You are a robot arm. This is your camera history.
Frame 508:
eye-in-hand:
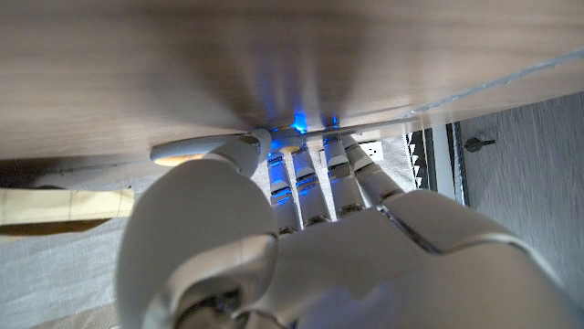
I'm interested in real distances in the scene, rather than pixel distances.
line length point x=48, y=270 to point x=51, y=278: 17mm
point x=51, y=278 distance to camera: 415mm
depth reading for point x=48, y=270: 415mm
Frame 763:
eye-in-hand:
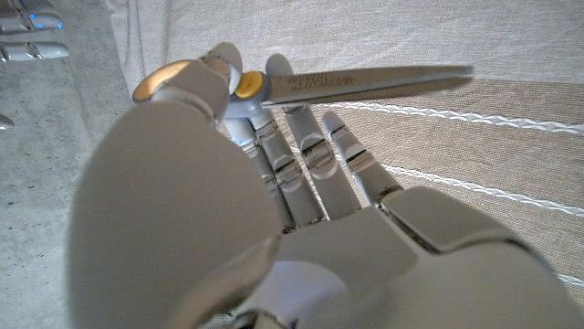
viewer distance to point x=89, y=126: 715mm
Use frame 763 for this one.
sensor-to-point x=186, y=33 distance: 572mm
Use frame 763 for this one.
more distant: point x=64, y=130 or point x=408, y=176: Point x=64, y=130
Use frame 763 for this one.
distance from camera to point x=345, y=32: 385mm
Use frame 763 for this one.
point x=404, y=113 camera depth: 378mm
